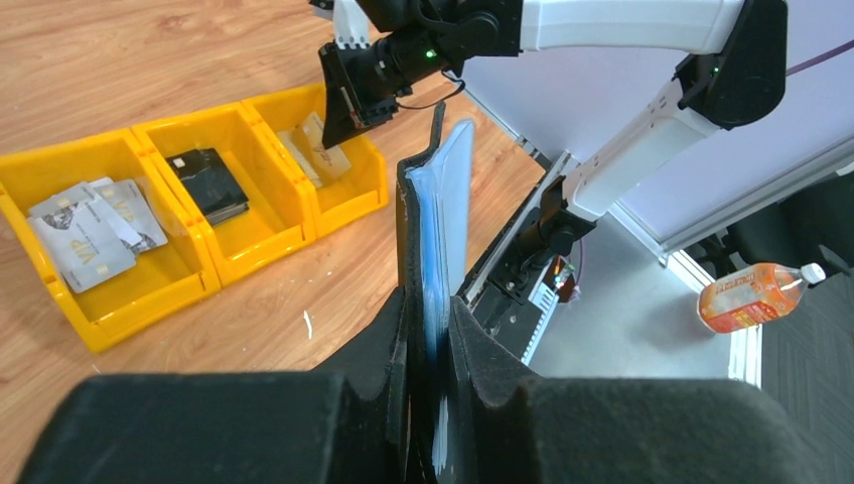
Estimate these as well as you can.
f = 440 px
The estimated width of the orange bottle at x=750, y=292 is 10.3 cm.
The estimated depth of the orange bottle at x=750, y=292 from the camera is 77.8 cm.
